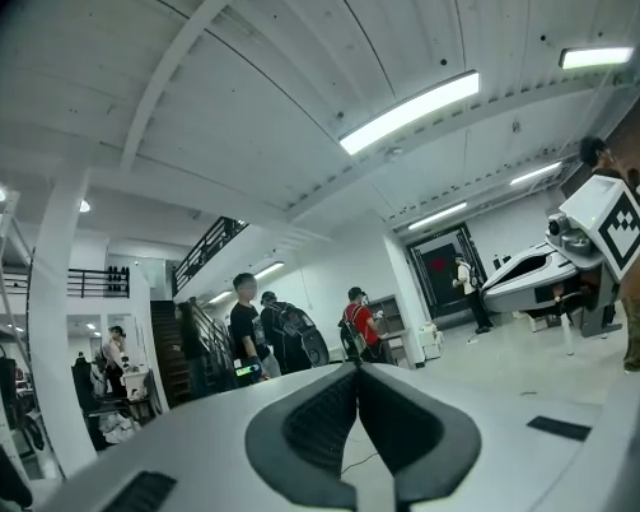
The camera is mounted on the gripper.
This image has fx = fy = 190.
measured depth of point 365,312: 235.0 cm
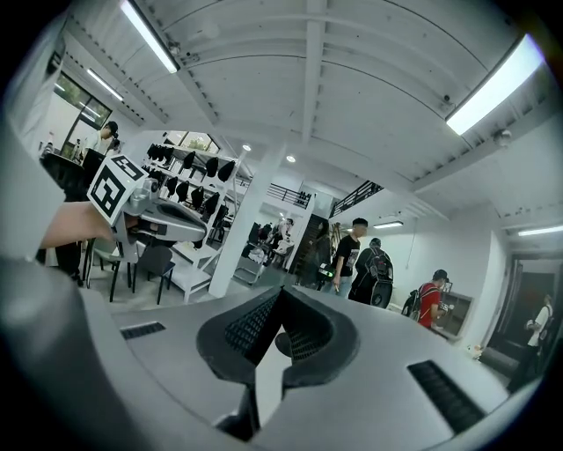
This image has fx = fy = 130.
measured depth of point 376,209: 350.6 cm
